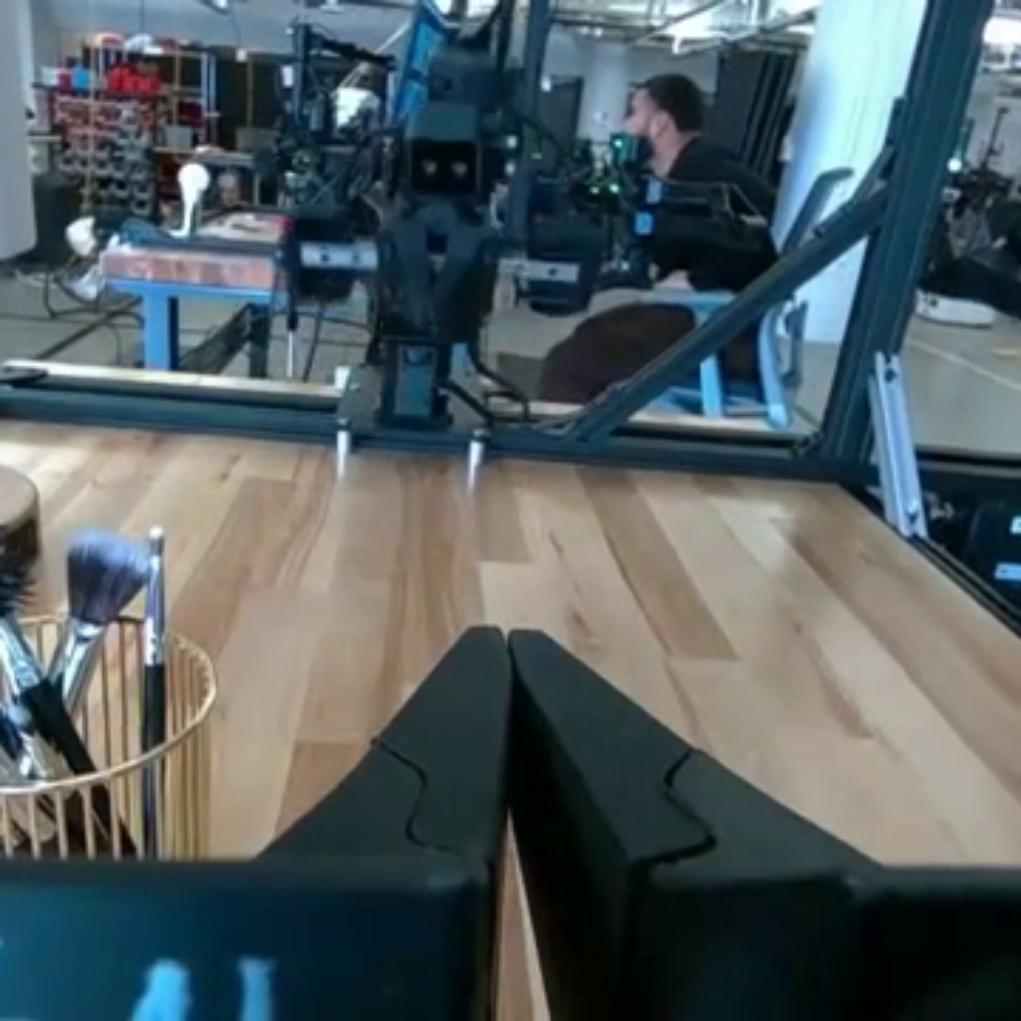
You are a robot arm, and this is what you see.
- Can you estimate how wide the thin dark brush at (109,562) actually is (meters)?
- ~0.022 m
